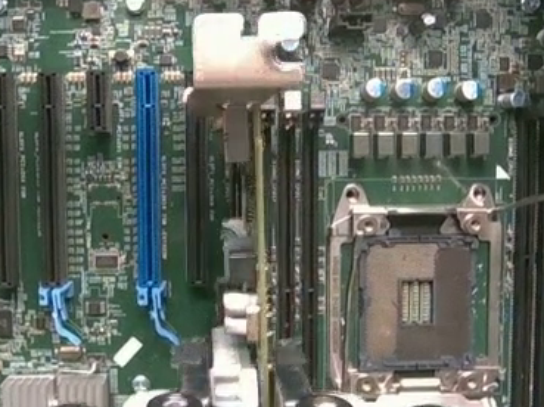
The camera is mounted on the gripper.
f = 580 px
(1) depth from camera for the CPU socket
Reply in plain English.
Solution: The estimated depth of the CPU socket from the camera is 25.5 centimeters.
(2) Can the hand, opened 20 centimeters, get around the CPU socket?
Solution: Yes
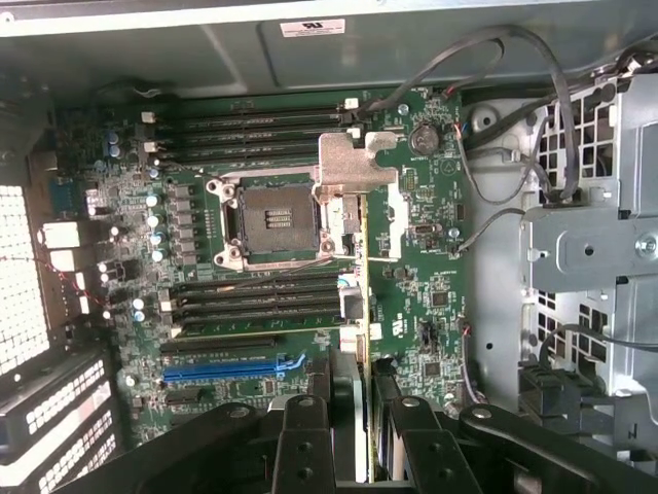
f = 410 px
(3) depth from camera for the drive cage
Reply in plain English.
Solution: The estimated depth of the drive cage from the camera is 23.7 centimeters.
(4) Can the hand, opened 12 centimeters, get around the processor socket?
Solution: Yes
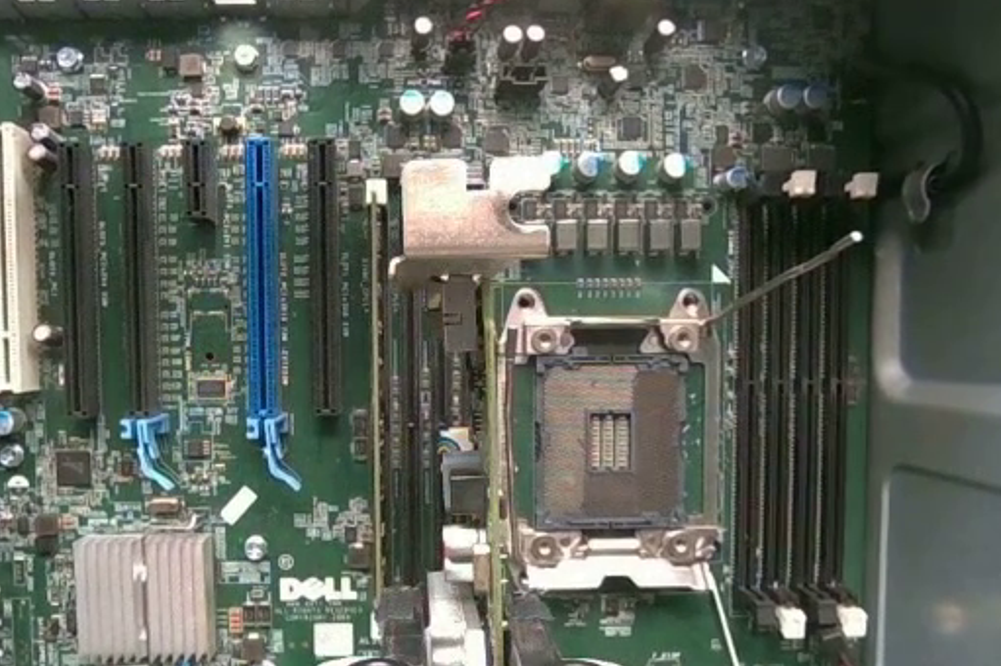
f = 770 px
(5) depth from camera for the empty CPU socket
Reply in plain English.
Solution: The estimated depth of the empty CPU socket from the camera is 26.2 centimeters.
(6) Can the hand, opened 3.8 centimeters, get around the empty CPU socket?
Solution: No
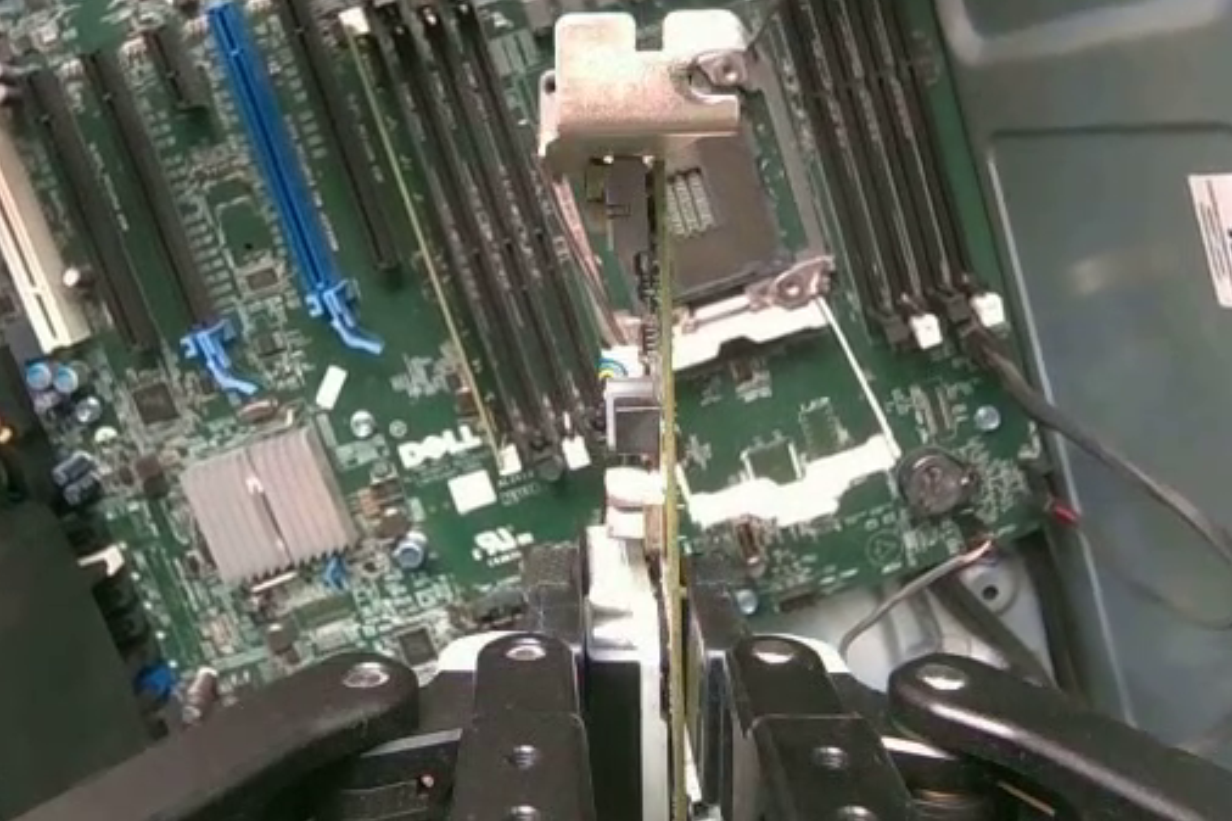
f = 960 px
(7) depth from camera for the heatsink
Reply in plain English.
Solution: The estimated depth of the heatsink from the camera is 30.3 centimeters.
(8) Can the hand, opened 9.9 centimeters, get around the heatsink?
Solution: Yes
